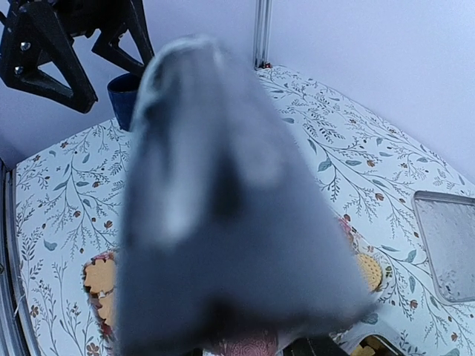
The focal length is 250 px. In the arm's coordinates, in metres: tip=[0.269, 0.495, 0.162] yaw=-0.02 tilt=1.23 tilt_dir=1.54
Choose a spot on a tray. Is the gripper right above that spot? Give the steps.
Tray: pixel (444, 215)
Going straight down, the gripper lands at: (237, 347)
Error right in the image ≈ 0.327 m
Error up in the image ≈ 0.140 m
Image right, in the arm's axes = (cos(yaw), sin(yaw)) = (cos(-0.02), sin(-0.02)) = (1.000, -0.020)
Image up, in the arm's axes = (-sin(yaw), cos(yaw)) = (0.020, 1.000)
Move = error right · image right + error up · image up = 0.327 · (1.000, -0.020) + 0.140 · (0.020, 1.000) = (0.330, 0.133) m
Goal = tip + move = (0.269, 0.495) + (0.330, 0.133) = (0.599, 0.628) m
Distance to move = √(0.330² + 0.133²) = 0.356 m
Lined up (within 0.02 m)? 0.356 ≥ 0.02, so no
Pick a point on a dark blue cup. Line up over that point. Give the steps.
Dark blue cup: pixel (121, 100)
Going straight down, the gripper lands at: (237, 347)
Error right in the image ≈ -0.189 m
Error up in the image ≈ 0.326 m
Image right, in the arm's axes = (cos(yaw), sin(yaw)) = (cos(-0.02), sin(-0.02)) = (1.000, -0.020)
Image up, in the arm's axes = (-sin(yaw), cos(yaw)) = (0.020, 1.000)
Move = error right · image right + error up · image up = -0.189 · (1.000, -0.020) + 0.326 · (0.020, 1.000) = (-0.182, 0.330) m
Goal = tip + move = (0.269, 0.495) + (-0.182, 0.330) = (0.087, 0.825) m
Distance to move = √((-0.182)² + 0.330²) = 0.377 m
Lined up to begin with (within 0.02 m)? 0.377 ≥ 0.02, so no
